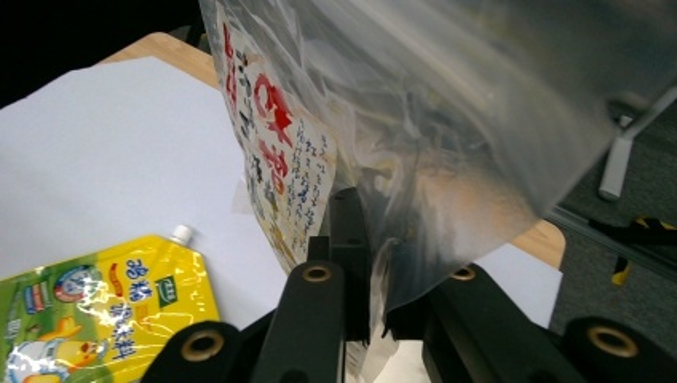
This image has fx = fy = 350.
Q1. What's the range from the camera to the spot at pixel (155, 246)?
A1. 39.4 centimeters

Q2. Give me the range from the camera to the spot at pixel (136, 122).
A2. 51.6 centimeters

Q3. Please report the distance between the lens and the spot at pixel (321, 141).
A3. 9.5 centimeters

